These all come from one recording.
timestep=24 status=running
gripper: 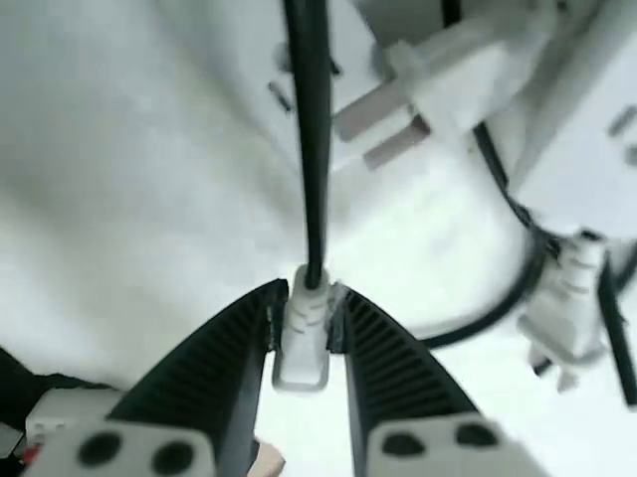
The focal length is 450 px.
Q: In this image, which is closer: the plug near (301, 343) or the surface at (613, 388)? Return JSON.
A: {"estimate": "plug near (301, 343)"}
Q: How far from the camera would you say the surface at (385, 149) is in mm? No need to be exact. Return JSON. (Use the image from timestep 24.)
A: {"estimate_mm": 93}
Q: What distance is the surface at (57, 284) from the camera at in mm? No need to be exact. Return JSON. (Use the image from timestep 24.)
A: {"estimate_mm": 164}
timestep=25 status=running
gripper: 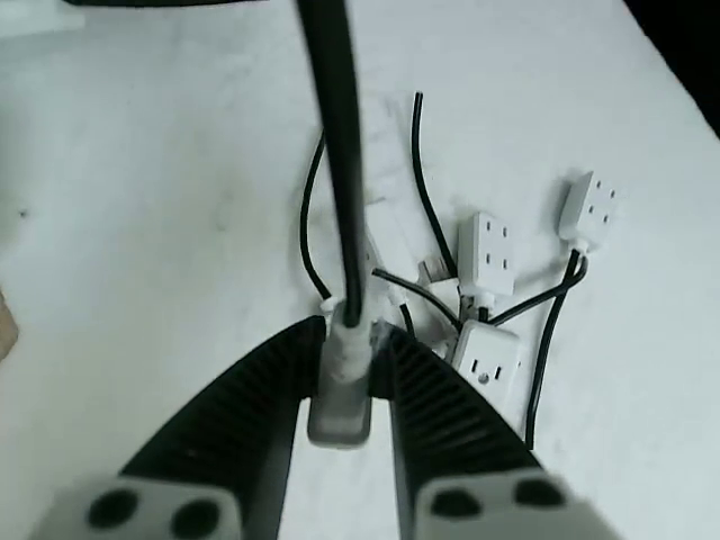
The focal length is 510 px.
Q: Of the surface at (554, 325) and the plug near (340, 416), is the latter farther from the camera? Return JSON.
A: {"estimate": false}
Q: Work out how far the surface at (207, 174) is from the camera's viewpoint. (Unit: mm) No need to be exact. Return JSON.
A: {"estimate_mm": 282}
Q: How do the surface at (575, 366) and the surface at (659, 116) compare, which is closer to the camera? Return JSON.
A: {"estimate": "surface at (575, 366)"}
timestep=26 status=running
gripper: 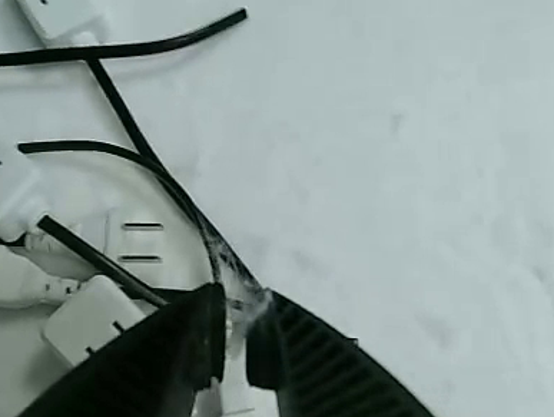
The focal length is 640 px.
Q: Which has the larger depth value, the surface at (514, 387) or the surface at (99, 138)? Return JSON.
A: {"estimate": "surface at (99, 138)"}
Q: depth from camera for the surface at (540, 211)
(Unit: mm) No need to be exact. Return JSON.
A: {"estimate_mm": 252}
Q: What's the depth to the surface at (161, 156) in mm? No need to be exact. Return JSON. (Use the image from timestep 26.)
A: {"estimate_mm": 264}
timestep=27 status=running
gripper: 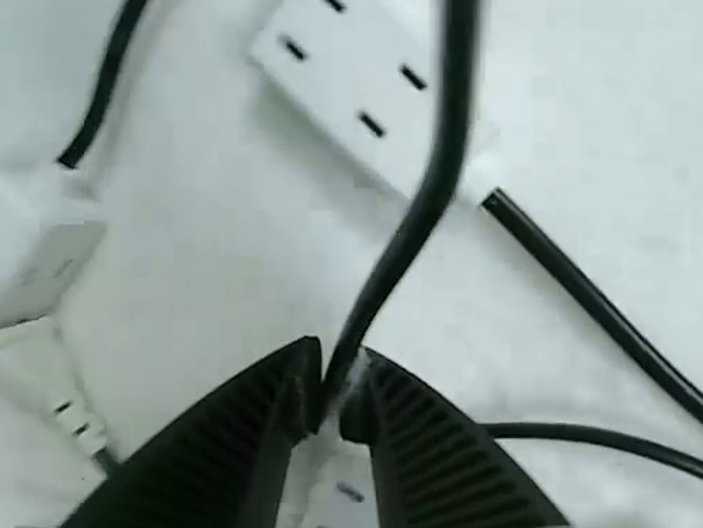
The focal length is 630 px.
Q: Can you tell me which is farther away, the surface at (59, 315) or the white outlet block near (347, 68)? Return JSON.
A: {"estimate": "surface at (59, 315)"}
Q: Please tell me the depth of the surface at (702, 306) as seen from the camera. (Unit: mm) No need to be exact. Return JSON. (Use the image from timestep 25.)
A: {"estimate_mm": 361}
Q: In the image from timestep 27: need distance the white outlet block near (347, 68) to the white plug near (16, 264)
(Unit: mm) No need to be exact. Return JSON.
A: {"estimate_mm": 93}
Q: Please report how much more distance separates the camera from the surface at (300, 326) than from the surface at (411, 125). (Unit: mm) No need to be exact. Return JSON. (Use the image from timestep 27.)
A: {"estimate_mm": 33}
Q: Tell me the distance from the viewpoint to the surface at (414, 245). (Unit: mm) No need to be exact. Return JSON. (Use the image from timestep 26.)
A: {"estimate_mm": 247}
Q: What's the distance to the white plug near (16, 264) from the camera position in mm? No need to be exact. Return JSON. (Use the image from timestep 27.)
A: {"estimate_mm": 153}
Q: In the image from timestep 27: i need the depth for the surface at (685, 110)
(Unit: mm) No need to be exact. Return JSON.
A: {"estimate_mm": 129}
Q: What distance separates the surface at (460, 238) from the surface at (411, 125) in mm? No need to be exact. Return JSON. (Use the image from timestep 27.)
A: {"estimate_mm": 32}
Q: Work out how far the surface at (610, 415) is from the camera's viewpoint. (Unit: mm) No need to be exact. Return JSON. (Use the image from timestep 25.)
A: {"estimate_mm": 314}
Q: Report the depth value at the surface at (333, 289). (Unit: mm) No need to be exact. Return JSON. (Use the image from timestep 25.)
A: {"estimate_mm": 284}
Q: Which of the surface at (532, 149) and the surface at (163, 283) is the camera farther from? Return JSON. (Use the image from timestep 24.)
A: {"estimate": "surface at (163, 283)"}
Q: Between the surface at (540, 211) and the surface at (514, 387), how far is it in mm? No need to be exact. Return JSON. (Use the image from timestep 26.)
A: {"estimate_mm": 69}
